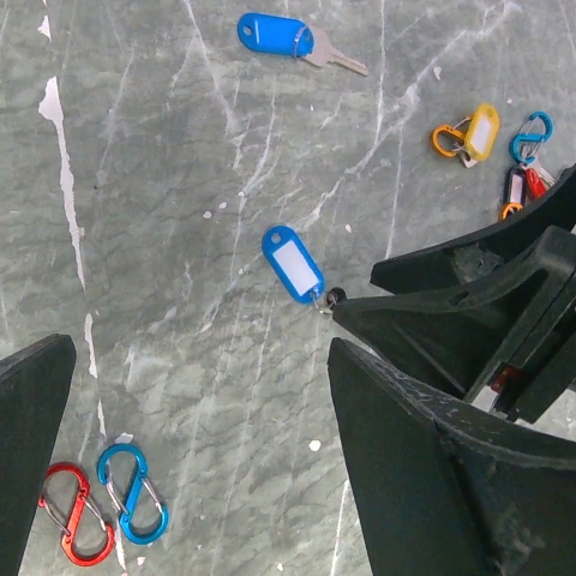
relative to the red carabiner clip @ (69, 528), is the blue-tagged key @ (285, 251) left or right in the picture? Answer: right
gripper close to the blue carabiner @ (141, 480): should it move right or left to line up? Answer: left
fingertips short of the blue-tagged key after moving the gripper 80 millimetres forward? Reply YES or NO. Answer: YES
